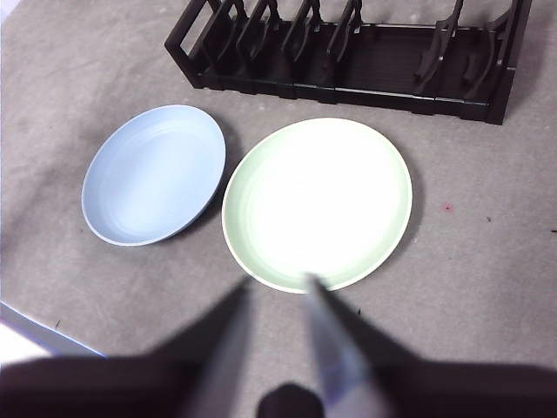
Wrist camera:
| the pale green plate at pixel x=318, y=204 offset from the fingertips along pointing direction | 284 mm |
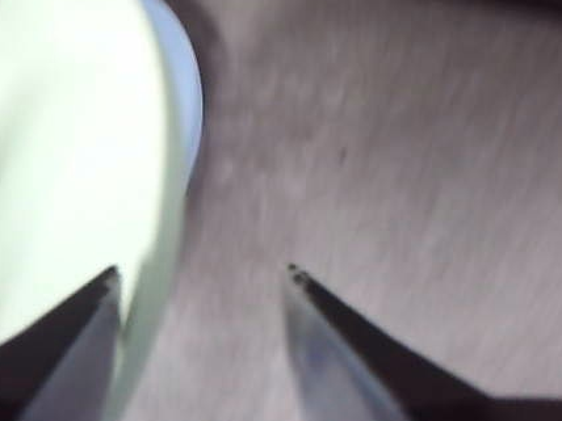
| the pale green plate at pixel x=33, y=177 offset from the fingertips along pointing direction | 114 mm |
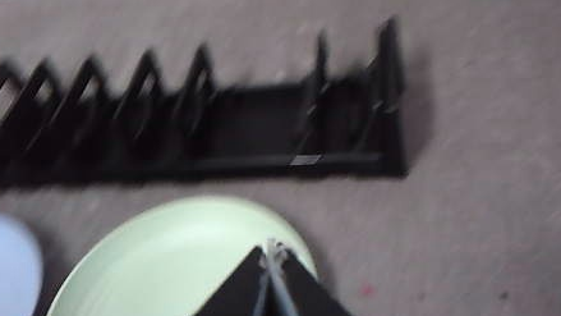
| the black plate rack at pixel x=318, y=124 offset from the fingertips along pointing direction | 361 mm |
